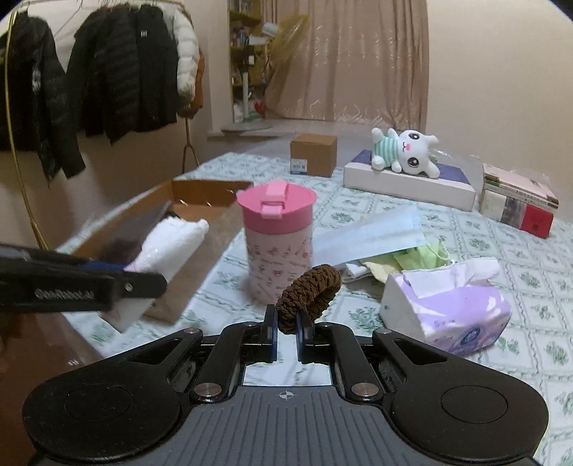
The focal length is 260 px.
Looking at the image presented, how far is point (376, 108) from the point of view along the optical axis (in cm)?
194.5

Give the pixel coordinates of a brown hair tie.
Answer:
(310, 291)

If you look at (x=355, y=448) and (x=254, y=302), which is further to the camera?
(x=254, y=302)

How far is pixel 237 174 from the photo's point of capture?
2.640ft

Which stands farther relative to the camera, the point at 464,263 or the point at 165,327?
the point at 165,327

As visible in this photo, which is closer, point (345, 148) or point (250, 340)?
point (250, 340)

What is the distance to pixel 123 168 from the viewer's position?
140.8cm

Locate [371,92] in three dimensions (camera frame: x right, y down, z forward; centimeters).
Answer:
(72.7, -129.2, 188.6)

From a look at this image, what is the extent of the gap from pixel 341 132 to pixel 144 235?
1585 millimetres

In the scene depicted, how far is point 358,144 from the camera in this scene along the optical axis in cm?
116.4

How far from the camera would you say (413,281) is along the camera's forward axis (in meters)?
0.264

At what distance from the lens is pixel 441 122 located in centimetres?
118.5

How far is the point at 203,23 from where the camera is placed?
1341 millimetres

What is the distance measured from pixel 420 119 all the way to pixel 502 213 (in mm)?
1577

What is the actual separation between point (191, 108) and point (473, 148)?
1.575 meters

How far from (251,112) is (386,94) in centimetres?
114.6

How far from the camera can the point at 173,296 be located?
0.307 m

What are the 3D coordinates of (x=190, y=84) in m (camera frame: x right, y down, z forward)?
(-0.450, -0.782, 1.056)
